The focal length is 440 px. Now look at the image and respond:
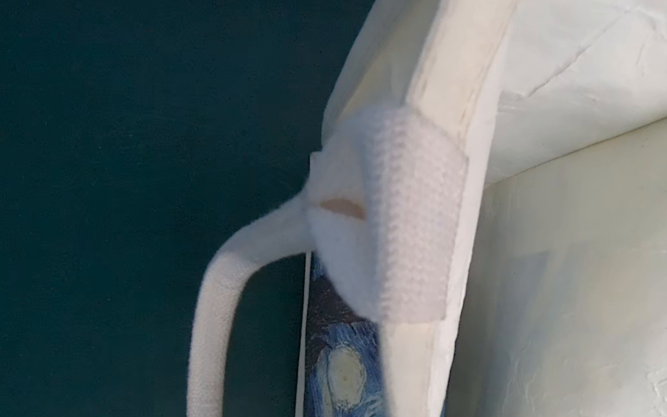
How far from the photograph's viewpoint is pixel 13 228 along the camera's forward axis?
0.311 meters

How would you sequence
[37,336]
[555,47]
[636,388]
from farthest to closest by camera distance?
[37,336] → [636,388] → [555,47]

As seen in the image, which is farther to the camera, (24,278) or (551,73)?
(24,278)

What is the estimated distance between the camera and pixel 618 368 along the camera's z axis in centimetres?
20.3

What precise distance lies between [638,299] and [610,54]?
0.124m

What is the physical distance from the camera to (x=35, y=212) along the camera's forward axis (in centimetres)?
31.3

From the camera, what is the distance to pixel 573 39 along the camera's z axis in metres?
0.142

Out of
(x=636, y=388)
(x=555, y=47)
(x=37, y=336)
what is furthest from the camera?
(x=37, y=336)

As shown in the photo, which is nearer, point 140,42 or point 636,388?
point 636,388

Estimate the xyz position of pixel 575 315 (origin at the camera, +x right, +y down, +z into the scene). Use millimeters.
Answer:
(140, 58, 226)

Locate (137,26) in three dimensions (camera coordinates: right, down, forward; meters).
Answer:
(-0.124, -0.111, 0.330)

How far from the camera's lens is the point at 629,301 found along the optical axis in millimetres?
201

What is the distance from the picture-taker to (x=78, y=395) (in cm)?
31.1

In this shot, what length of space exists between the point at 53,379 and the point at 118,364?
1.40 inches

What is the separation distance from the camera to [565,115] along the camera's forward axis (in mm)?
192

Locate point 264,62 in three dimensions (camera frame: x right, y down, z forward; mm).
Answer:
(-46, -99, 345)

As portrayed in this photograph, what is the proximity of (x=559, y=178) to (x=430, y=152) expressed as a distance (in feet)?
0.676

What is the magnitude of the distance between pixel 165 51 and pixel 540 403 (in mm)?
327

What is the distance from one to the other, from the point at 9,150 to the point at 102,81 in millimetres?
66

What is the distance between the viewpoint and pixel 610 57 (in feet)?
0.481

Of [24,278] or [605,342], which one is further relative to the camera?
[24,278]

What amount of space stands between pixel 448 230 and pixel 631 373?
0.205 m

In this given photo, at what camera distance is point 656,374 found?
188mm
